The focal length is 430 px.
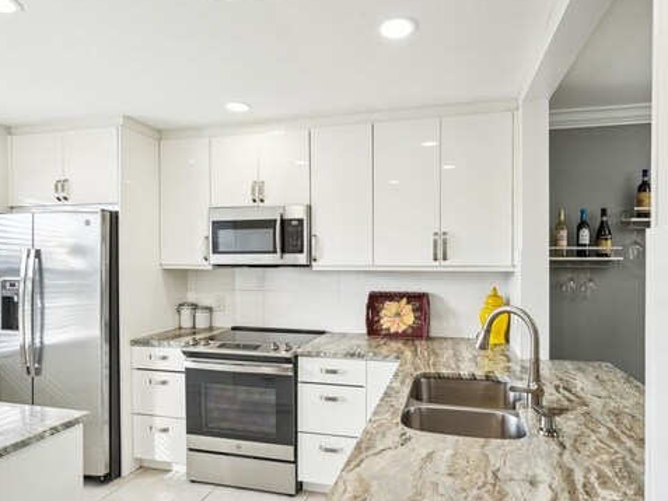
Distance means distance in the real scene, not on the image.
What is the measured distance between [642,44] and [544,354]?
1553 millimetres

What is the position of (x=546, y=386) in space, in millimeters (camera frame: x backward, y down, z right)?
(-1758, 580, 906)

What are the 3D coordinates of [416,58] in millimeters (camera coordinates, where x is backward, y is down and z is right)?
(-1939, -880, 381)

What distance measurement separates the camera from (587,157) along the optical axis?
8.77ft

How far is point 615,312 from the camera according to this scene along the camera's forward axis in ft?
8.65

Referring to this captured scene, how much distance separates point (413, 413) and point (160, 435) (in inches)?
76.6

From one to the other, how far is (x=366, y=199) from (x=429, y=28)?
1176 millimetres

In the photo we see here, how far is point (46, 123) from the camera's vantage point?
297 centimetres

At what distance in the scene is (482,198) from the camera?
2.51m

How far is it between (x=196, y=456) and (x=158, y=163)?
2.02 meters

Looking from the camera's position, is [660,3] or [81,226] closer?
[660,3]

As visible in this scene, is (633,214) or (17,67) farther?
(633,214)

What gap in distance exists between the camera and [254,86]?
7.51ft

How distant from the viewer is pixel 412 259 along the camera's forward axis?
2.63m

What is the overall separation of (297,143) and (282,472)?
6.71ft

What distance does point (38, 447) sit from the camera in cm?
143

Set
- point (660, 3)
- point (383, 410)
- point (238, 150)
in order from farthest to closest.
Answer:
point (238, 150) > point (383, 410) > point (660, 3)

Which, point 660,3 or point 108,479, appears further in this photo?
point 108,479

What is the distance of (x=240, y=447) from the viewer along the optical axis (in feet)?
8.53

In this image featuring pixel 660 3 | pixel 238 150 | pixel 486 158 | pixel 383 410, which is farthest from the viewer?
pixel 238 150

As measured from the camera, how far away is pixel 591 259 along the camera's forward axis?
8.28ft

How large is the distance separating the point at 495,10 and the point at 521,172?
96cm

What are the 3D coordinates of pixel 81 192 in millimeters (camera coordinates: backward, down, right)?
(-2907, -384, -1660)
